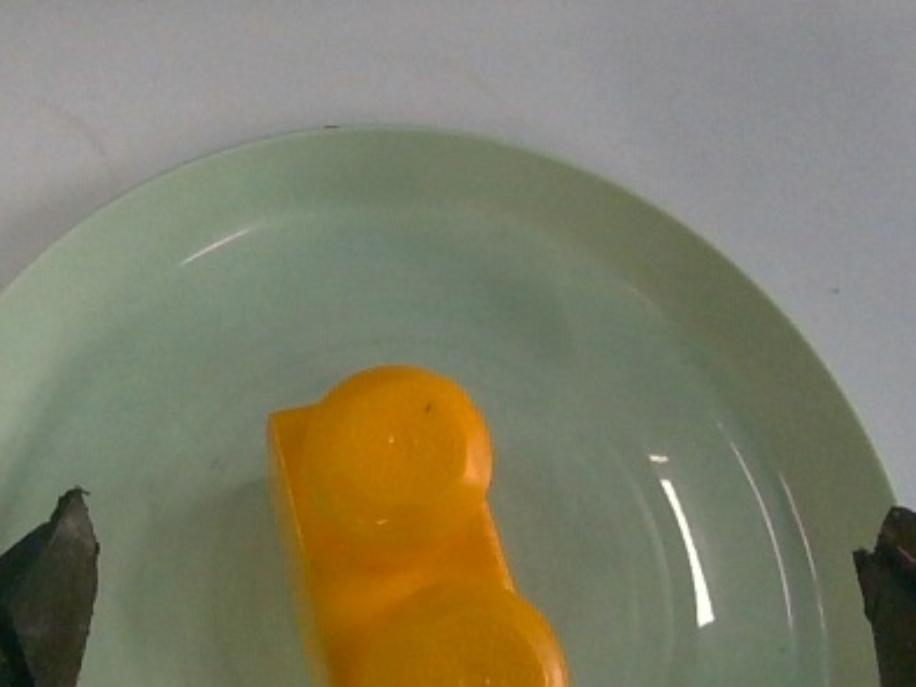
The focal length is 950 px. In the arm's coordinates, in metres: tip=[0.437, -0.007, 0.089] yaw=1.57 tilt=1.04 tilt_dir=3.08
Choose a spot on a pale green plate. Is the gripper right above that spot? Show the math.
Pale green plate: at (92, 348)
Going straight down, the gripper lands at: (444, 612)
Offset right in the picture ≈ -0.060 m
Offset up in the picture ≈ 0.061 m
Picture right, in the arm's axes = (cos(yaw), sin(yaw)) = (cos(1.57), sin(1.57)) = (0.001, 1.000)
Picture up, in the arm's axes = (-sin(yaw), cos(yaw)) = (-1.000, 0.001)
Move = offset right · picture right + offset up · picture up = -0.060 · (0.001, 1.000) + 0.061 · (-1.000, 0.001) = (-0.061, -0.060) m
New position = tip + move = (0.437, -0.007) + (-0.061, -0.060) = (0.376, -0.067) m
Distance to move = √((-0.061)² + (-0.060)²) = 0.086 m
Lined up (within 0.02 m)? 0.086 ≥ 0.02, so no
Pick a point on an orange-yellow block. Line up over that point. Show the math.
Orange-yellow block: at (418, 595)
Going straight down, the gripper lands at: (444, 612)
Offset right in the picture ≈ -0.003 m
Offset up in the picture ≈ 0.004 m
Picture right, in the arm's axes = (cos(yaw), sin(yaw)) = (cos(1.57), sin(1.57)) = (0.001, 1.000)
Picture up, in the arm's axes = (-sin(yaw), cos(yaw)) = (-1.000, 0.001)
Move = offset right · picture right + offset up · picture up = -0.003 · (0.001, 1.000) + 0.004 · (-1.000, 0.001) = (-0.004, -0.003) m
New position = tip + move = (0.437, -0.007) + (-0.004, -0.003) = (0.433, -0.010) m
Distance to move = √((-0.004)² + (-0.003)²) = 0.005 m
Lined up already (within 0.02 m)? 0.005 < 0.02, so yes
